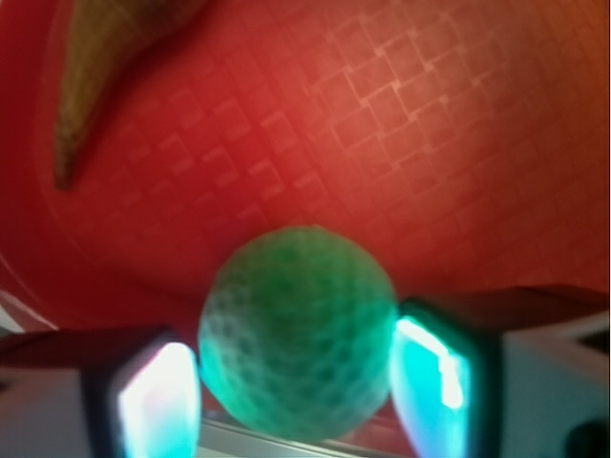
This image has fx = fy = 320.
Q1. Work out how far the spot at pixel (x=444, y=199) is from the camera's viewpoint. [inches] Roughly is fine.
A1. 3 in.

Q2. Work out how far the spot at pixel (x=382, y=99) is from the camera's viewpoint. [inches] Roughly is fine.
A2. 3 in.

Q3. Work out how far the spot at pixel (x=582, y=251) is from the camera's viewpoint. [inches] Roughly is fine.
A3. 3 in.

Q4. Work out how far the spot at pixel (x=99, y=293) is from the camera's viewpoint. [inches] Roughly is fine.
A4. 3 in.

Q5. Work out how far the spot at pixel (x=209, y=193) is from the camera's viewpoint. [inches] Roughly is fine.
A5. 3 in.

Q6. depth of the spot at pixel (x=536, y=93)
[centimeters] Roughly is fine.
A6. 6 cm.

